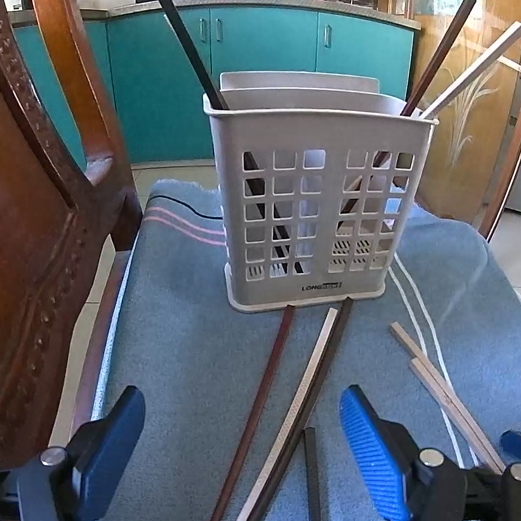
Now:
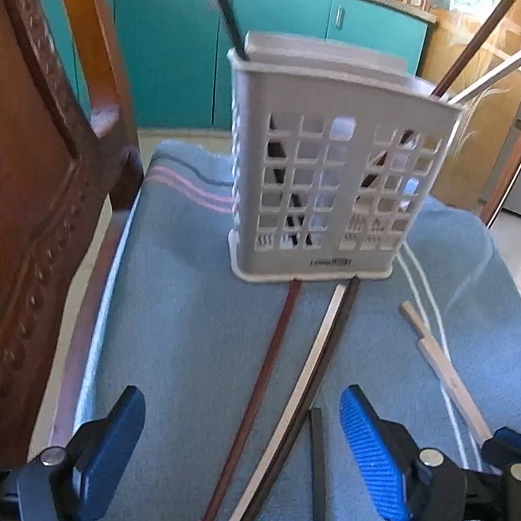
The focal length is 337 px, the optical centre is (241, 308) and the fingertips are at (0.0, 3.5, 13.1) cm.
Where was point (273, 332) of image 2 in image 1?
[269, 357]
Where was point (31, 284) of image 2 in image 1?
[37, 329]
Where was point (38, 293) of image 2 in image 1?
[45, 335]
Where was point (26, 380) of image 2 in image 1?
[38, 413]
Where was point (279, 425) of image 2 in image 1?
[276, 440]
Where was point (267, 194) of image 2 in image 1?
[250, 229]
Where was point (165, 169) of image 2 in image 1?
[161, 208]
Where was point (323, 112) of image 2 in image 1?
[294, 146]
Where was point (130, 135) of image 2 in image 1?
[125, 179]
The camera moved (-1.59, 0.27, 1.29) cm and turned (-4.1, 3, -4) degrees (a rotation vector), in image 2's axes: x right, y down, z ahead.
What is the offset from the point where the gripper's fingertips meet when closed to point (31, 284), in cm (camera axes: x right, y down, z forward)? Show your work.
In image 1: (37, 329)
Lens distortion: large, but it has little effect on this depth
Without the rotation = (37, 329) rotated by (4.1, -3, 4) degrees = (12, 290)
Parallax in x = 12 - 31 = -19 px
Pixels from centre = 12 - 241 = -229 px
Depth = (focal length * move right - pixels from centre * move ahead) / parallax = (337 * (-1.59) - (-229) * 1.29) / (-19) = (-535.83 - (-295.41)) / (-19) = -240.42 / (-19) = 12.7 cm
Right of the camera ≈ -9.3 cm
Down from the camera ≈ -1.0 cm
Offset = (right, down, depth) - fingertips = (-9.3, -1.0, 12.7) - (0.0, 3.5, 13.1) = (-9.3, -4.5, -0.4) cm
Between the fingers? no
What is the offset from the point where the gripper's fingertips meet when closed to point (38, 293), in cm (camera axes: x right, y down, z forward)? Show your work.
In image 1: (45, 335)
Lens distortion: large, but it has little effect on this depth
Without the rotation = (45, 335) rotated by (4.1, -3, 4) degrees = (20, 297)
Parallax in x = 20 - 38 = -18 px
Pixels from centre = 20 - 241 = -221 px
Depth = (focal length * move right - pixels from centre * move ahead) / parallax = (337 * (-1.59) - (-221) * 1.29) / (-18) = (-535.83 - (-285.09)) / (-18) = -250.74 / (-18) = 13.9 cm
Right of the camera ≈ -9.6 cm
Down from the camera ≈ -0.7 cm
Offset = (right, down, depth) - fingertips = (-9.6, -0.7, 13.9) - (0.0, 3.5, 13.1) = (-9.6, -4.2, 0.8) cm
Between the fingers? no
